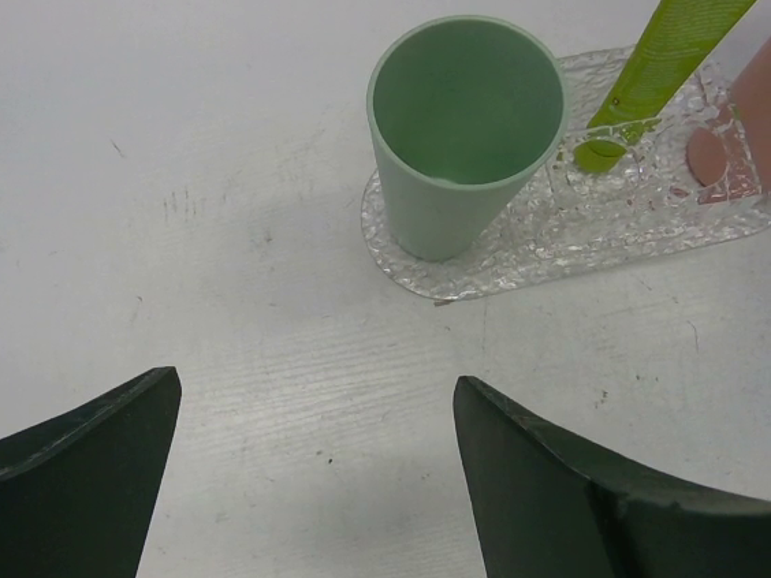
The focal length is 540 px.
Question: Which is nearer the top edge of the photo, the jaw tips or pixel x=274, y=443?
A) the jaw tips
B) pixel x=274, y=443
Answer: A)

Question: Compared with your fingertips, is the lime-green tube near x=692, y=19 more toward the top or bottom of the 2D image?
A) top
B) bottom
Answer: A)

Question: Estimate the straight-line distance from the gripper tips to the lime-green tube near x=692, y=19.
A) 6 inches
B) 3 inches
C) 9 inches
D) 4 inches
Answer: C)

